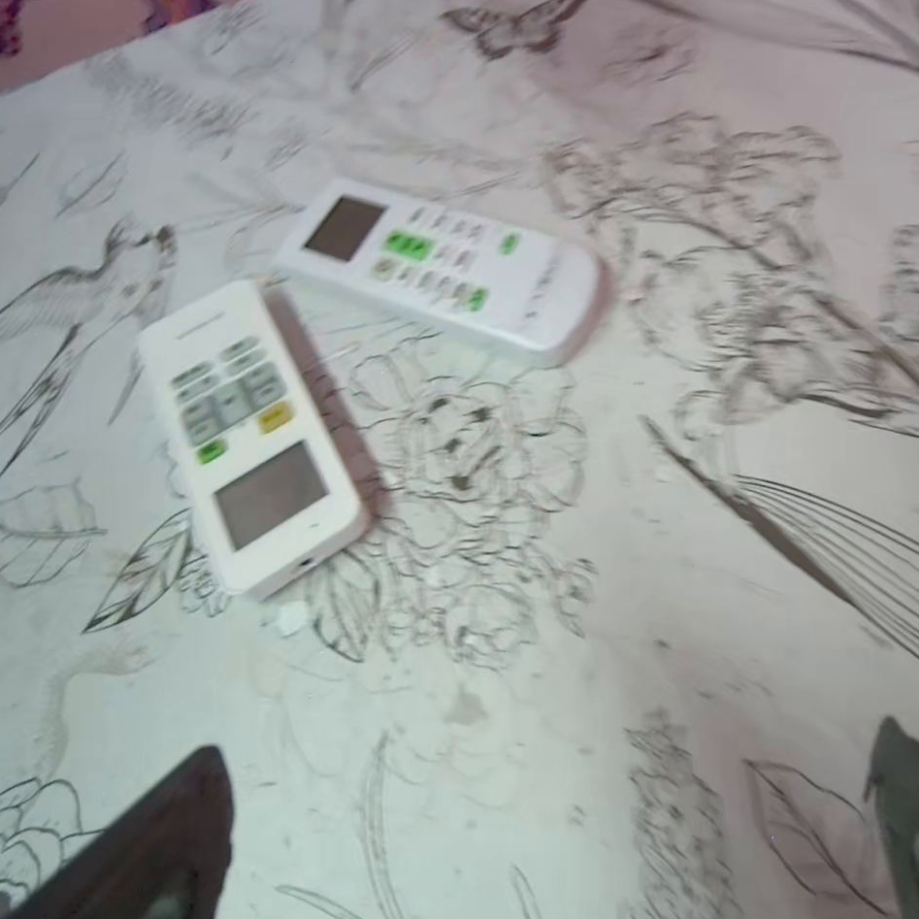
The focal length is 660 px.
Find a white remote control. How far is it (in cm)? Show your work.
Position in the image: (493, 280)
Edges: (424, 322), (464, 212)
Size in pixels = √((464 - 424)² + (322 - 212)²) = 117 px
True size ≈ 5.4 cm
Distance = focal length × true size / size in pixels = 660 × 5.4 / 117 = 30.5 cm
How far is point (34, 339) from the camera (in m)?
0.313
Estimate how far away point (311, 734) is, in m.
0.219
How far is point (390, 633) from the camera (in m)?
0.232
